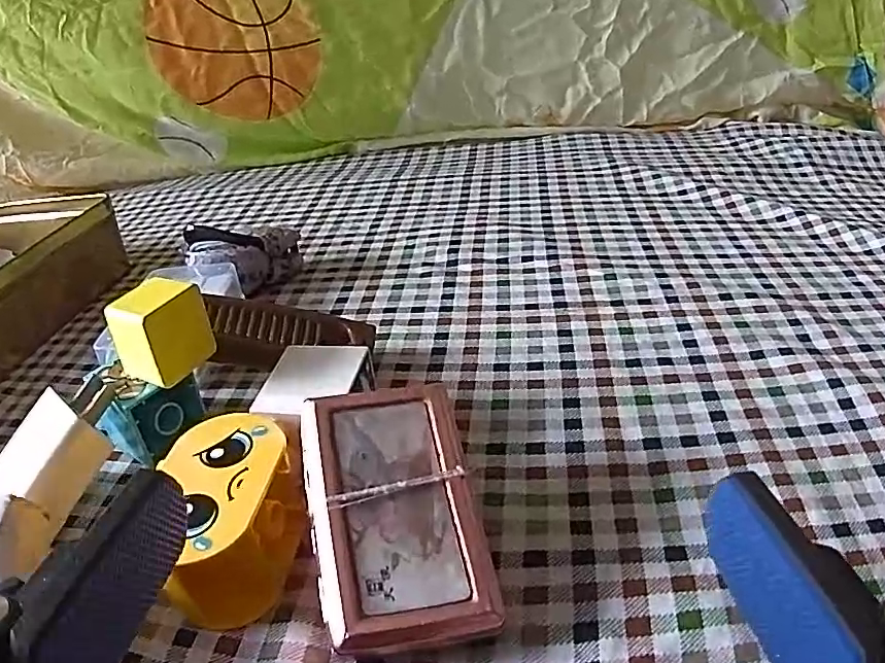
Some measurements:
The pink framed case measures 43 millimetres across.
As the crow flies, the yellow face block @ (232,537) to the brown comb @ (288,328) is 119 millimetres.
